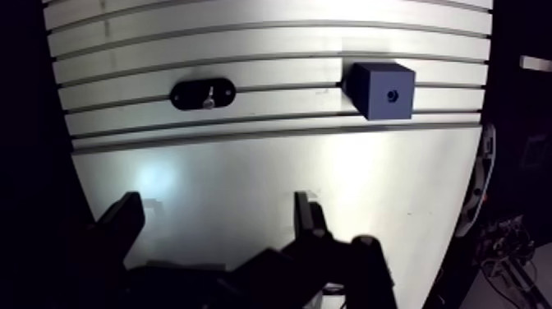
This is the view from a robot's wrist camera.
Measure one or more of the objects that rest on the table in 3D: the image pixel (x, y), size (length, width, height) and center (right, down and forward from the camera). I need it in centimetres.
- blue box: [379, 91], [9.3, 8.0, 6.9], [15.5, -10.2, 46.0] cm

